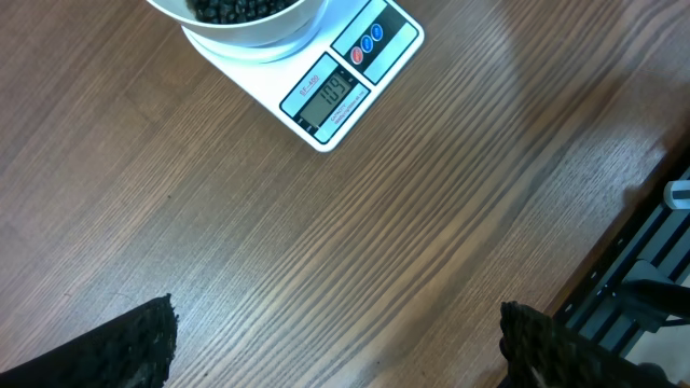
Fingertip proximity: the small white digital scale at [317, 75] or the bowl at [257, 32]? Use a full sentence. Comparing distances from the fingertips to the small white digital scale at [317, 75] and to the bowl at [257, 32], the shorter one belongs to the bowl.
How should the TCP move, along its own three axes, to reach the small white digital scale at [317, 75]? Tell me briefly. Shift 2.6 cm left, 3.0 cm up and 26.1 cm forward.
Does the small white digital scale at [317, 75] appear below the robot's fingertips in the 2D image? No.
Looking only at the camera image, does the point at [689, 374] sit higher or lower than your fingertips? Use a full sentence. The point at [689, 374] is lower in the camera image.
